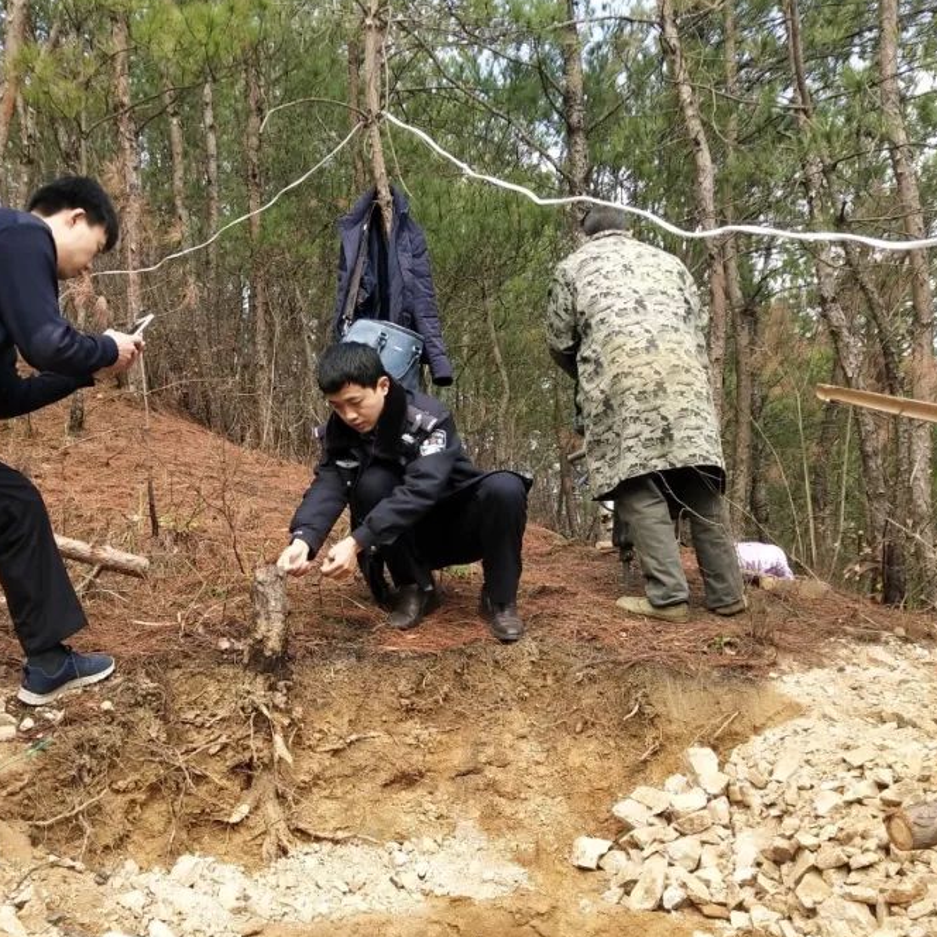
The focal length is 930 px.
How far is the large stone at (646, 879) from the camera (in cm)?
277.0
